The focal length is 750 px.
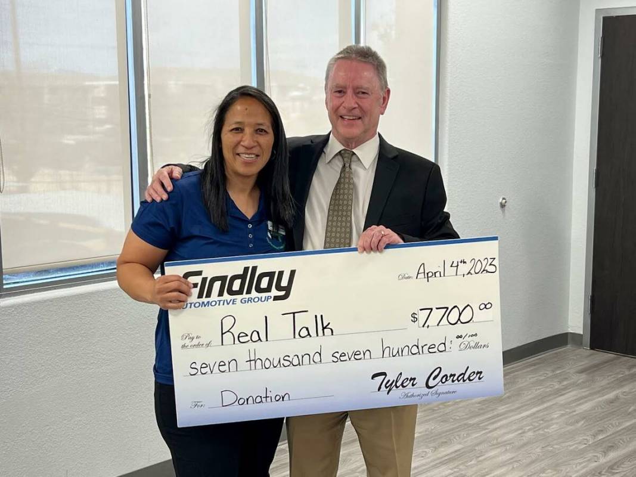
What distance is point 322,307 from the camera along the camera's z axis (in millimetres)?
1901

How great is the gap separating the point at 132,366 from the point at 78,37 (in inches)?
50.0

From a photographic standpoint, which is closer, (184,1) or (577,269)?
(184,1)

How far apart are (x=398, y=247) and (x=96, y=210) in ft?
4.82

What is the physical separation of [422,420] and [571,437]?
2.39 feet

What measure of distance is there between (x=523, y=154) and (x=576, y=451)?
1.98m

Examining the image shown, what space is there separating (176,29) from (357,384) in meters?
1.80

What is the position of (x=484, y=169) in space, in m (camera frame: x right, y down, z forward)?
(0.99, -0.41, 4.45)

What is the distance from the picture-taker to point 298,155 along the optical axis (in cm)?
209

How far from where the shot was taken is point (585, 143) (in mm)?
5062

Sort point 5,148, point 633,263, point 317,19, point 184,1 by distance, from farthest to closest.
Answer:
point 633,263 → point 317,19 → point 184,1 → point 5,148

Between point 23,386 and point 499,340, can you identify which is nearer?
point 499,340

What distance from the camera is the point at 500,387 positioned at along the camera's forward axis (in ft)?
6.54

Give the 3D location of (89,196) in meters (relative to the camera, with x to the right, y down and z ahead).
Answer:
(-0.88, -0.16, 2.87)

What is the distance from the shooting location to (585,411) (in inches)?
155

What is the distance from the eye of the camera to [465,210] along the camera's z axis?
4348 mm

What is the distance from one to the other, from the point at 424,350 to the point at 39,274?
5.04 feet

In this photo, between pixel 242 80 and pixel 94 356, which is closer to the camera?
pixel 94 356

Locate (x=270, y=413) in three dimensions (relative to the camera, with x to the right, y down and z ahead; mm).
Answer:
(-118, 437, 1872)

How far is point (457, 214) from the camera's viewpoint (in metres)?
4.29

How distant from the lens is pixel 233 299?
1.84m

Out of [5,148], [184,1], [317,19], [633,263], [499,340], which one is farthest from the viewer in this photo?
[633,263]

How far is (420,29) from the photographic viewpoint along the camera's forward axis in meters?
4.11
